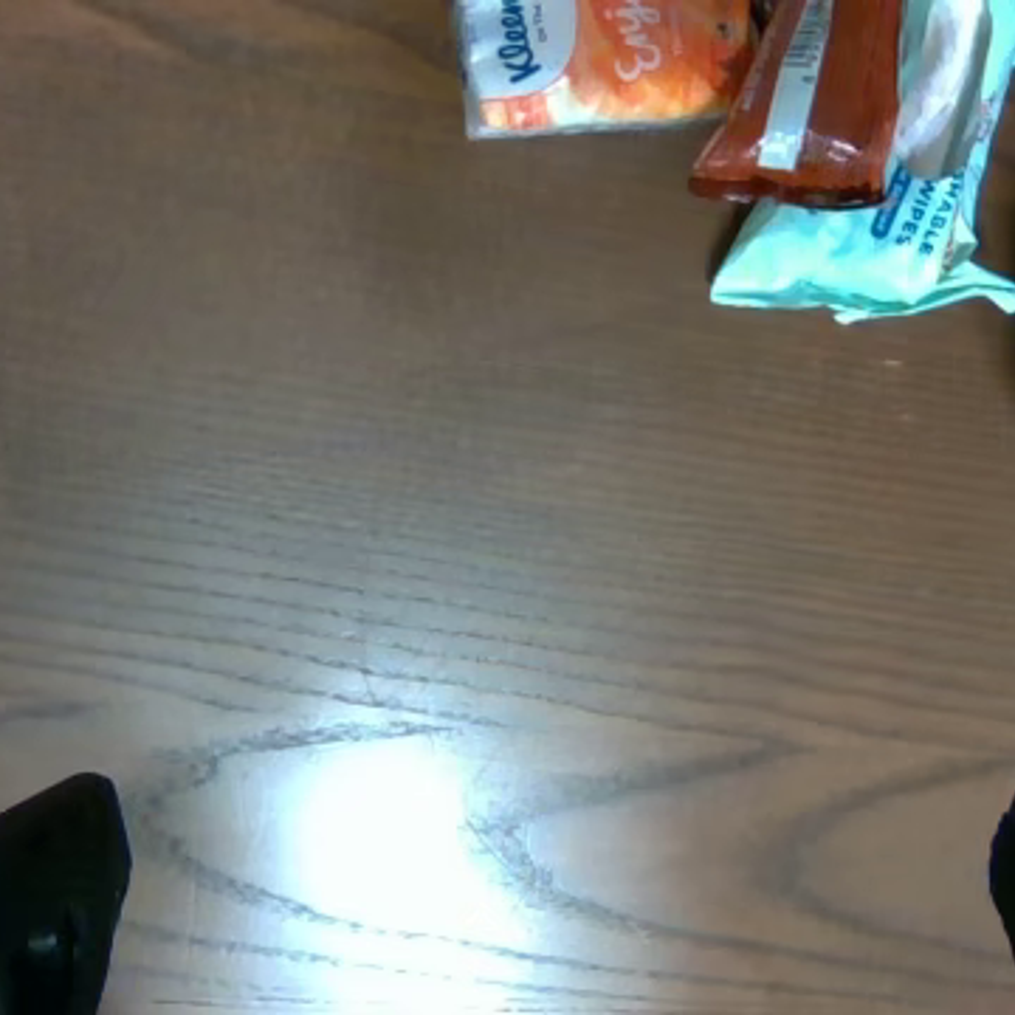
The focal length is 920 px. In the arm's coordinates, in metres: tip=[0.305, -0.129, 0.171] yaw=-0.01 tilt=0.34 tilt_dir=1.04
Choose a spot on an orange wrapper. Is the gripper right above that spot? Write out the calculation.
Orange wrapper: at (582, 66)
Where the gripper would land: (446, 522)
Offset right in the picture ~ 0.032 m
Offset up in the picture ~ 0.118 m
Picture right, in the arm's axes = (cos(yaw), sin(yaw)) = (cos(-0.01), sin(-0.01)) = (1.000, -0.010)
Picture up, in the arm's axes = (-sin(yaw), cos(yaw)) = (0.010, 1.000)
Move = offset right * picture right + offset up * picture up = 0.032 * (1.000, -0.010) + 0.118 * (0.010, 1.000) = (0.033, 0.118) m
New position = tip + move = (0.305, -0.129) + (0.033, 0.118) = (0.338, -0.011) m
Length of the move = sqrt(0.033**2 + 0.118**2) = 0.123 m
Lined up (within 0.02 m)? 0.123 >= 0.02, so no
